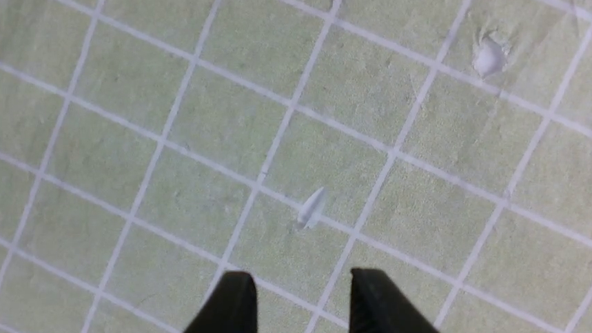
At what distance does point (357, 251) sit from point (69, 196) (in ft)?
0.449

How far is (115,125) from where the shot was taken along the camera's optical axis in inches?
11.18

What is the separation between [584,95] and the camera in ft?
0.828

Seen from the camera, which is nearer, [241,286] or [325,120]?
[241,286]

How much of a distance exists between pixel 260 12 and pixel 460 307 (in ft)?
0.503

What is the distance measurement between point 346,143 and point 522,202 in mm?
76

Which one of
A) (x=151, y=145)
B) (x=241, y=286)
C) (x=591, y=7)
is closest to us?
(x=241, y=286)

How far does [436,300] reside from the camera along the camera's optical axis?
0.274 metres

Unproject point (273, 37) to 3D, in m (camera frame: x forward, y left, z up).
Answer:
(0.268, 0.010, 0.056)

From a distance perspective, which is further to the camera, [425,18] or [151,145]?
[151,145]

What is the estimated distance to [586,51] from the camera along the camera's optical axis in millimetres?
250

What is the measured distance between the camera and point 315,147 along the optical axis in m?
0.272

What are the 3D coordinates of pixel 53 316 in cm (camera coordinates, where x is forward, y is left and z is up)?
(30.3, 11.8, -7.3)

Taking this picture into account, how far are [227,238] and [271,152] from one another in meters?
0.045

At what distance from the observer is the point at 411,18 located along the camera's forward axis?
0.258 m

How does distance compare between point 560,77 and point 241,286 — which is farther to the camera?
point 560,77

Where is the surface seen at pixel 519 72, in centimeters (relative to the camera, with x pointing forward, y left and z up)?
(25.4, -9.0, 3.8)

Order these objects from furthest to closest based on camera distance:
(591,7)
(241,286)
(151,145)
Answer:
1. (151,145)
2. (591,7)
3. (241,286)

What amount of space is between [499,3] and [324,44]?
7.1 centimetres

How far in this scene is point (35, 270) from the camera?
30.1 centimetres

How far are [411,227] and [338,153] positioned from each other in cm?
4.5

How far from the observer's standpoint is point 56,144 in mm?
290

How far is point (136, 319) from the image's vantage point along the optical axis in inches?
11.69
